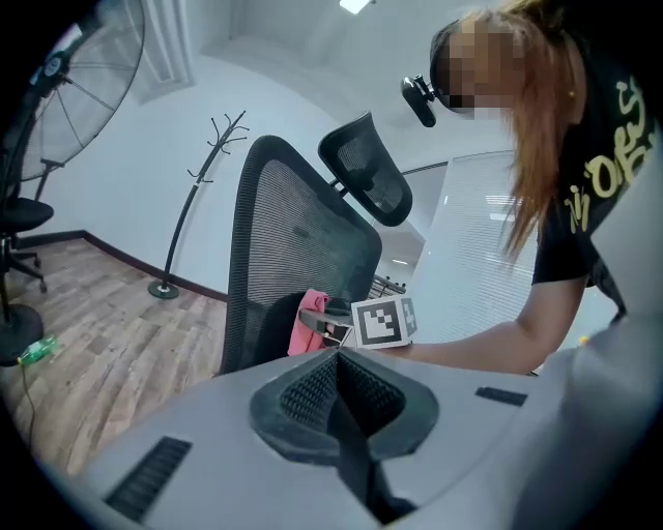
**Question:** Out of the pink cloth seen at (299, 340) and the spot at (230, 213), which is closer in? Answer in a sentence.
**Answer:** Between the spot at (230, 213) and the pink cloth seen at (299, 340), the nearer to the camera turns out to be the pink cloth seen at (299, 340).

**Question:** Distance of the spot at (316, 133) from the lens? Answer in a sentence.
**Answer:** Along the camera's viewing axis, the spot at (316, 133) is 145.7 centimetres out.

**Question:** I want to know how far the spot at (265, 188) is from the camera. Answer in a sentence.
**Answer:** Relative to the camera, the spot at (265, 188) sits at a depth of 25.6 centimetres.

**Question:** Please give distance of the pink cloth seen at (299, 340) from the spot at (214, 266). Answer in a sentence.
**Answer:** In the real scene, the pink cloth seen at (299, 340) and the spot at (214, 266) are separated by 150.0 centimetres, point to point.

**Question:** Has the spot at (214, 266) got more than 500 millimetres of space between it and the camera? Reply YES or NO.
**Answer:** YES

